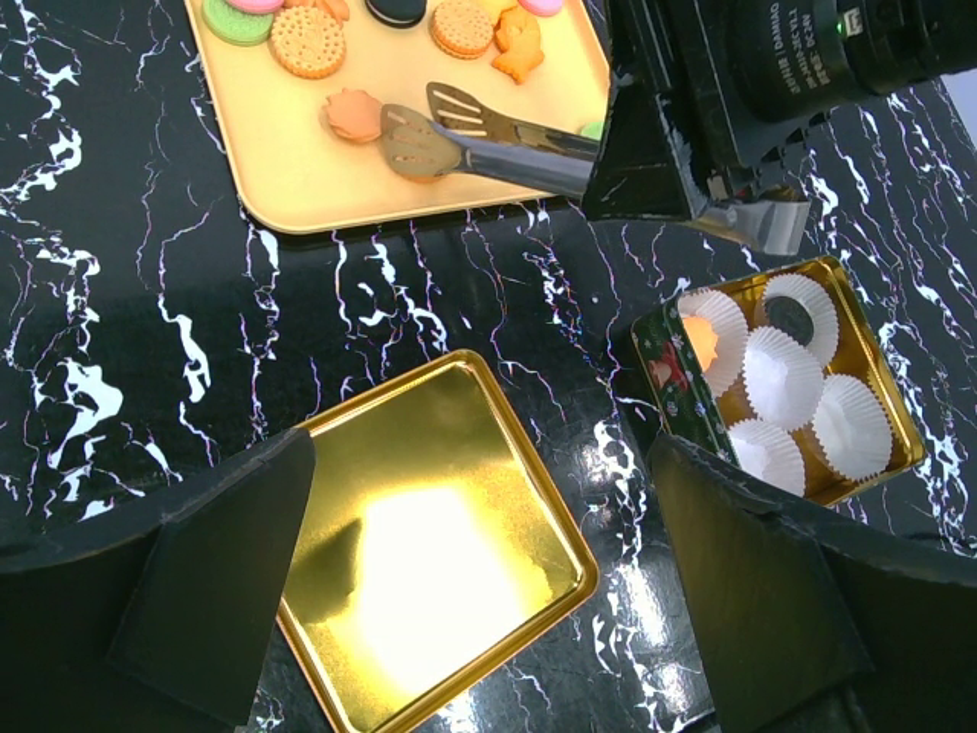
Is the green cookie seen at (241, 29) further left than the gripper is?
yes

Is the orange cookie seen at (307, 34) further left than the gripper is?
yes

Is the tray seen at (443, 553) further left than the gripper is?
yes

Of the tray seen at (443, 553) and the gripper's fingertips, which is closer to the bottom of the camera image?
the tray seen at (443, 553)

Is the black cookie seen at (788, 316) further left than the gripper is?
no

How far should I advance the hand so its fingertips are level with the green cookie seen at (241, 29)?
346 mm

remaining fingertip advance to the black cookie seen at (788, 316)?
255 mm

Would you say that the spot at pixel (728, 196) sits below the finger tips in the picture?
no

